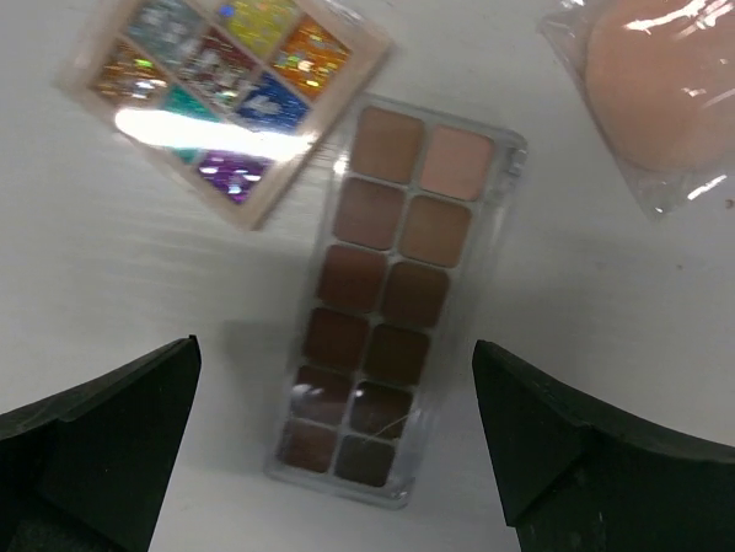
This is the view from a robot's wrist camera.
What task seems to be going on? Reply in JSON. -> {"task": "picking up a makeup palette with a gripper"}
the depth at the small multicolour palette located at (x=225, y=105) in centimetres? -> 14.7cm
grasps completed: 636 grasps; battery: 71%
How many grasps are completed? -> 636 grasps have been completed.
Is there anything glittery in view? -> Yes, the palette at the top left has glittery squares.
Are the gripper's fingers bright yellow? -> No, the gripper's fingers are black.
